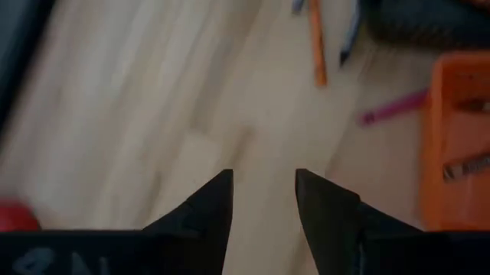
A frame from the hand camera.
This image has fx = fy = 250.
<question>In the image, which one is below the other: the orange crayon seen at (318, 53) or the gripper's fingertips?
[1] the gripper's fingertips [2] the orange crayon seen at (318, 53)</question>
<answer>1</answer>
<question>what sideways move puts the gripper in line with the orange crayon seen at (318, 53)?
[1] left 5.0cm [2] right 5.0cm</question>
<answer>2</answer>
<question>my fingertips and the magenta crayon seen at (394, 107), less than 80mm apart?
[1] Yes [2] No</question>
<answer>2</answer>
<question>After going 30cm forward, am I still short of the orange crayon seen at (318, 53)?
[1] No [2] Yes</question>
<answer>1</answer>
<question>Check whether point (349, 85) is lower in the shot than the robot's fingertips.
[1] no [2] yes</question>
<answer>1</answer>
